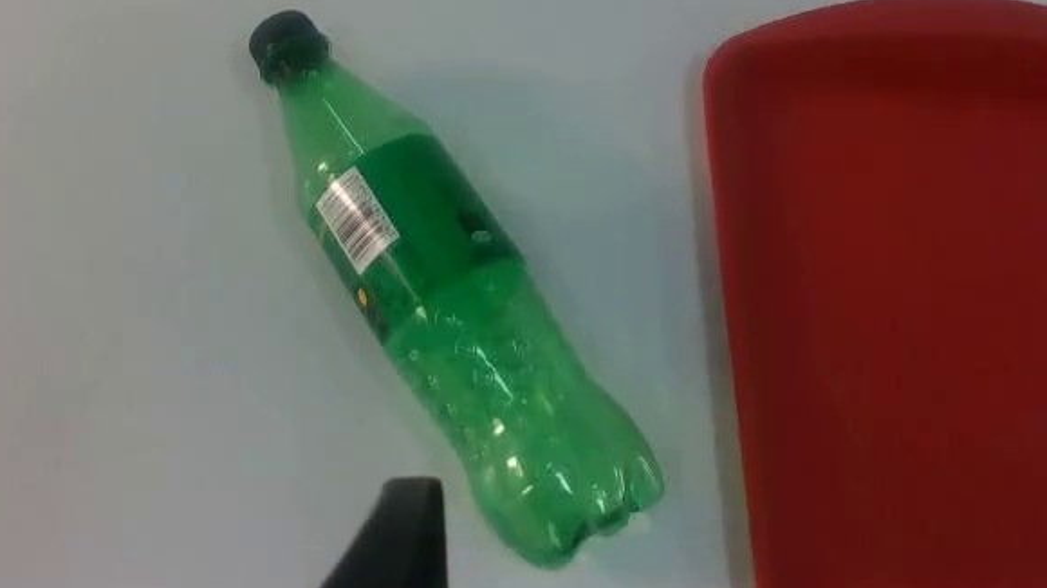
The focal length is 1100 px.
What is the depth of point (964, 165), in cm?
50.3
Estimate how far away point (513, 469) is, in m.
0.377
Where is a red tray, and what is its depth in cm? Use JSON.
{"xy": [876, 127], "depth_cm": 50.7}
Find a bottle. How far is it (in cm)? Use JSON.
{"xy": [560, 464], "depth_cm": 37.3}
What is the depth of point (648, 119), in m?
0.497
